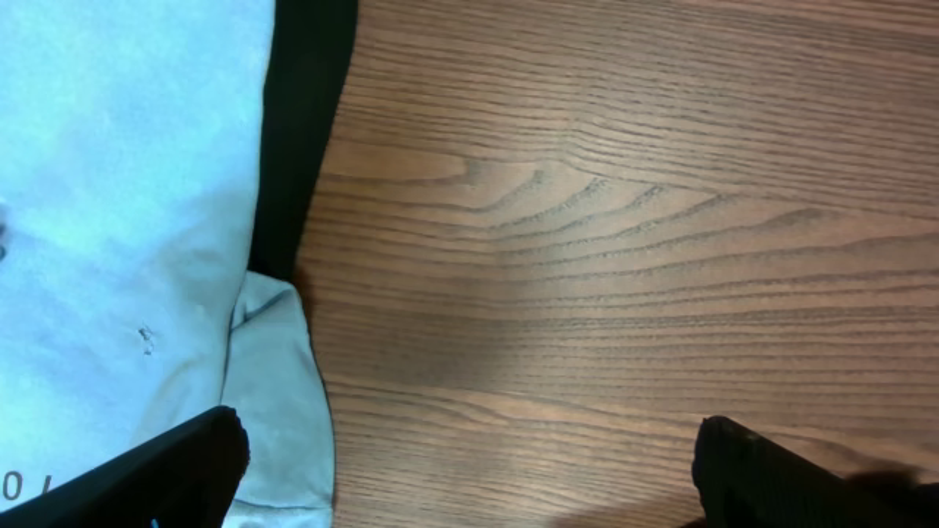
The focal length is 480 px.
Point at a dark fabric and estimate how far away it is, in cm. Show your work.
Location: (314, 22)
Edge pixels: (263, 132), (327, 141)
Span in pixels = sqrt((327 - 263)^2 + (141 - 132)^2) = 65 px
Physical span: about 3.0 cm
Distance from the camera = focal length * physical span / span in pixels = 480 * 3.0 / 65 = 22.2 cm
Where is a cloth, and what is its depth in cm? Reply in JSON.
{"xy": [132, 345], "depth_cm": 22.2}
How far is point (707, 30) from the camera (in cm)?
23.5
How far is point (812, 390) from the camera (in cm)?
25.8
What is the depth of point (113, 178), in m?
0.22
